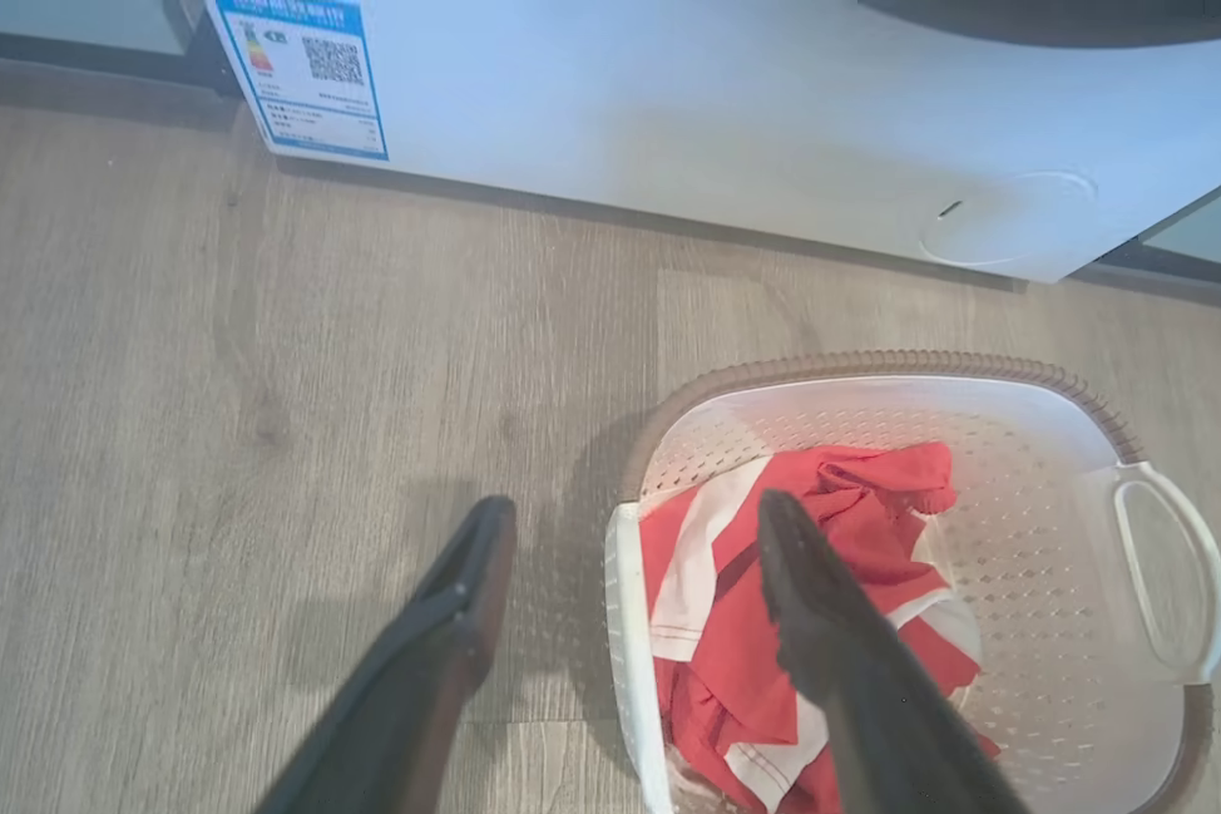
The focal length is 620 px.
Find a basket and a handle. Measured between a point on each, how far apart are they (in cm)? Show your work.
Basket: at (1088, 704), depth ≈ 33.2 cm
Handle: at (1194, 672), depth ≈ 29.0 cm
Offset in the image plane ≈ 4.1 cm
Depth offset = 33.2 - 29.0 = 4.2 cm
Straight-line distance = sqrt(offset in the image plane^2 + depth offset^2) = sqrt(4.1^2 + 4.2^2) = 5.9 cm
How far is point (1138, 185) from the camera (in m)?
0.385
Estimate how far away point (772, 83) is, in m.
0.310
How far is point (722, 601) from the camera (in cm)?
33.7
